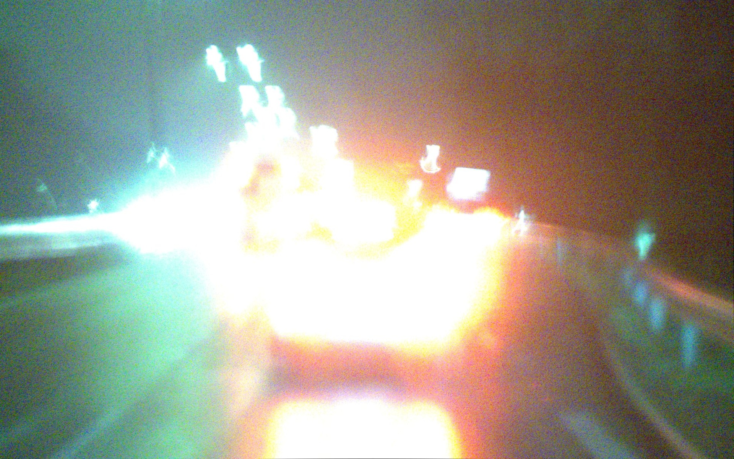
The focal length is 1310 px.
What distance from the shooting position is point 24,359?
12663mm

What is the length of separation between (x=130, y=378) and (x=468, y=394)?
3017 millimetres

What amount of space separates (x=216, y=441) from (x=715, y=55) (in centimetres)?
2082

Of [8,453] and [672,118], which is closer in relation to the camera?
[8,453]

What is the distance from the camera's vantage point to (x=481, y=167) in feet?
243

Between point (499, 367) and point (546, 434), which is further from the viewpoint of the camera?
point (499, 367)

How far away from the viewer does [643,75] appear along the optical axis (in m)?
29.7

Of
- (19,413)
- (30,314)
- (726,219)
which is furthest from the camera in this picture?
(726,219)

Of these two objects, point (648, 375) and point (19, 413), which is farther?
point (648, 375)

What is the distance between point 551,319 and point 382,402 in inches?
303

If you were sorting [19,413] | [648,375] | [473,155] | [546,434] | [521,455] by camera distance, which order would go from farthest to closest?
[473,155] → [648,375] → [19,413] → [546,434] → [521,455]

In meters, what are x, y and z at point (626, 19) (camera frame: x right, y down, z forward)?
(5.87, -4.56, 29.34)

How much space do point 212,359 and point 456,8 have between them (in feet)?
140

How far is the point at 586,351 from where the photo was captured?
13.9 m

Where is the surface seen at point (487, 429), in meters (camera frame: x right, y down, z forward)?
(0.85, 1.41, 9.08)

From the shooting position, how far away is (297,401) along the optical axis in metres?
10.4

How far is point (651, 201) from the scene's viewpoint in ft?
96.7

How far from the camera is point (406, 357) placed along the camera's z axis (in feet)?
37.6

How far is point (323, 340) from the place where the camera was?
11.4 metres

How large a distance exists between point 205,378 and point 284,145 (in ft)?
216

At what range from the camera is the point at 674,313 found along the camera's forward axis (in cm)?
1902

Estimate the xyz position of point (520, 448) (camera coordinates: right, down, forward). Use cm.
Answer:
(100, 143, 845)

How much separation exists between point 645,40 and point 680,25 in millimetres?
1721
